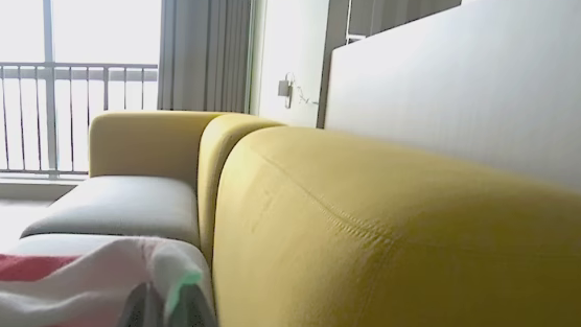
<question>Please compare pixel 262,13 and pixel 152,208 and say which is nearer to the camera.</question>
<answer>Pixel 152,208.</answer>
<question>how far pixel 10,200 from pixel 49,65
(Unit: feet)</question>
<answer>3.4 ft.</answer>
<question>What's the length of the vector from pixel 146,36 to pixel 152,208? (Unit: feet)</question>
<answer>7.7 ft.</answer>
